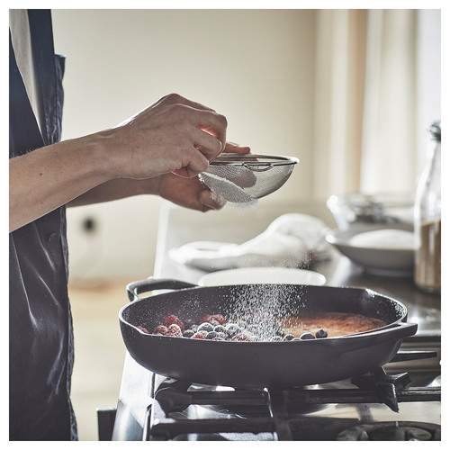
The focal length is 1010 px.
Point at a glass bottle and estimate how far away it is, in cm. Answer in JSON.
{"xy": [428, 219], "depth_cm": 136.5}
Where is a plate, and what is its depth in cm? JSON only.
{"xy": [262, 276], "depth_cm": 142.0}
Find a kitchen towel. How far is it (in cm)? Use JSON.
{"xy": [263, 247], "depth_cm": 153.4}
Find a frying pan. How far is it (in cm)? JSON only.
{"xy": [259, 354], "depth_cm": 97.0}
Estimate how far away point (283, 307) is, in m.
1.180
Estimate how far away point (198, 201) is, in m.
1.275
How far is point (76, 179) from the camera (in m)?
0.984
